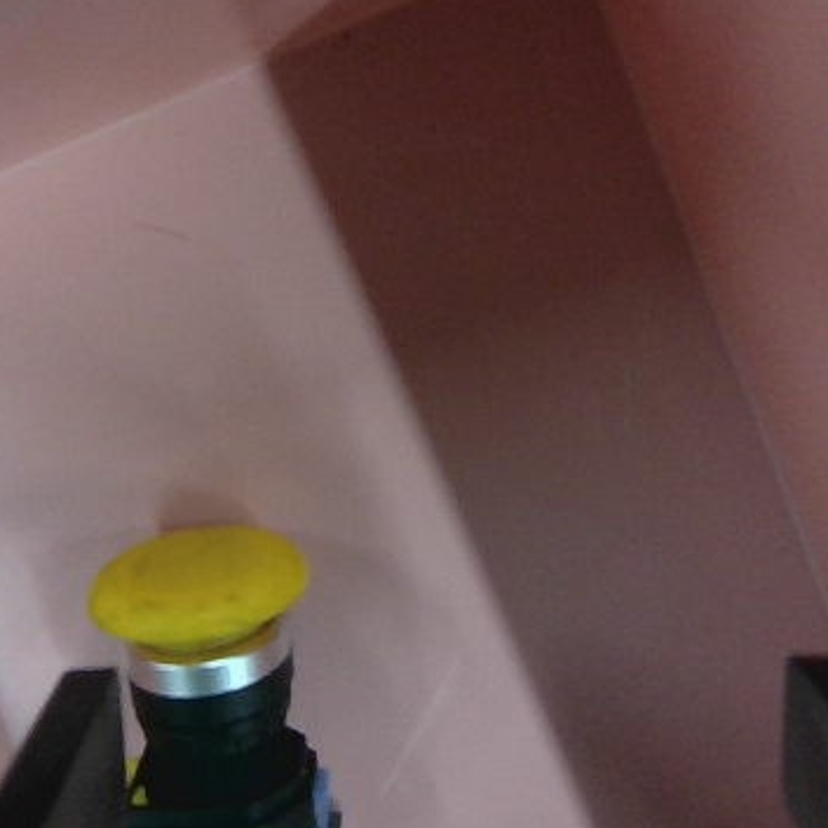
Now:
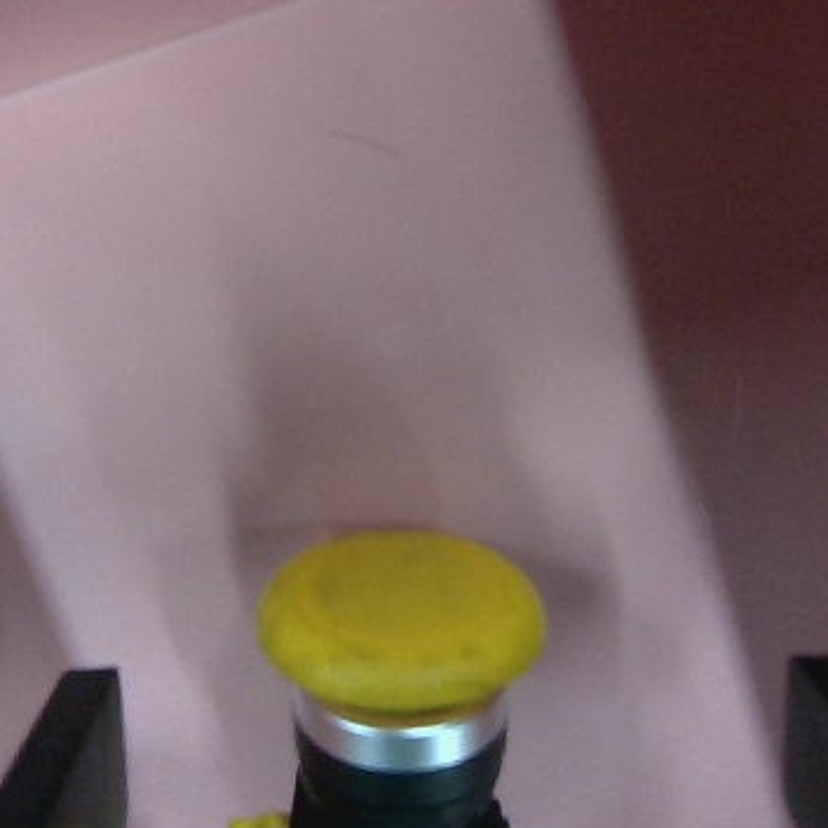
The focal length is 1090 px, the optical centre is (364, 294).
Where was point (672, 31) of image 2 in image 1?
[378, 129]
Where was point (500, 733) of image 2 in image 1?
[284, 665]
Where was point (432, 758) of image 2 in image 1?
[224, 684]
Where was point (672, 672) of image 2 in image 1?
[447, 627]
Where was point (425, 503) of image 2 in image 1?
[237, 504]
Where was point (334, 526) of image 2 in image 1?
[168, 529]
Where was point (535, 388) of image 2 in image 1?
[311, 406]
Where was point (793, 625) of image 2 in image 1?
[538, 580]
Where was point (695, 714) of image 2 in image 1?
[471, 660]
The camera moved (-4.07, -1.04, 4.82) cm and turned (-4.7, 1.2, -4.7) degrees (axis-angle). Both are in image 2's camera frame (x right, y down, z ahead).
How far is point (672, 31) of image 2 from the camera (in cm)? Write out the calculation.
Same point in image 1: (378, 129)
Lens distortion: small
Corrected for the turn = (378, 129) rotated by (4.7, -1.2, 4.7) degrees = (373, 37)
Shift in x = 373 - 672 = -299 px
Pixels from centre = 373 - 364 = 9 px
Depth = (focal length * move right - pixels from centre * move ahead) / shift = (1090 * (-4.07) - 9 * 4.82) / (-299) = (-4436.3 - 43.38) / (-299) = -4479.68 / (-299) = 15.0 cm
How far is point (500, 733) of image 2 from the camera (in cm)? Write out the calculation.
Same point in image 1: (284, 665)
Lens distortion: small
Corrected for the turn = (284, 665) rotated by (4.7, -1.2, 4.7) degrees = (237, 560)
Shift in x = 237 - 500 = -263 px
Pixels from centre = 237 - 364 = -127 px
Depth = (focal length * move right - pixels from centre * move ahead) / shift = (1090 * (-4.07) - (-127) * 4.82) / (-263) = (-4436.3 - (-612.14)) / (-263) = -3824.16 / (-263) = 14.5 cm
